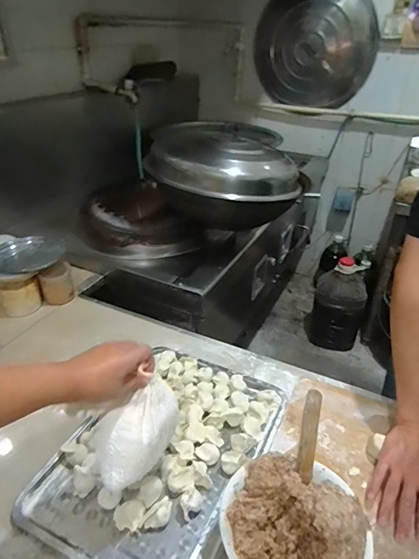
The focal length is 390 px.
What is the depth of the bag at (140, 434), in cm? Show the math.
Opposite edges: (96, 467), (178, 402)
Real size ~ 14.6 cm
Size in pixels = sqrt((178 - 96)**2 + (467 - 402)**2) = 105 px
Distance from the camera = focal length * real size / size in pixels = 390 * 14.6 / 105 = 54.2 cm
